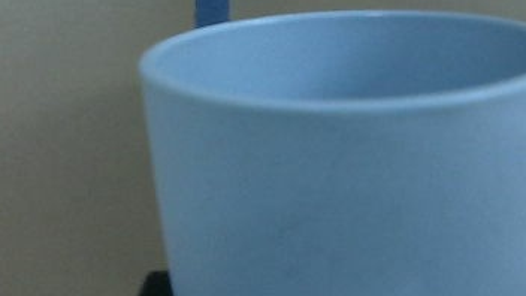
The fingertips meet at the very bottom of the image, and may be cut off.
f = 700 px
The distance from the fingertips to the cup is 1.7 in.
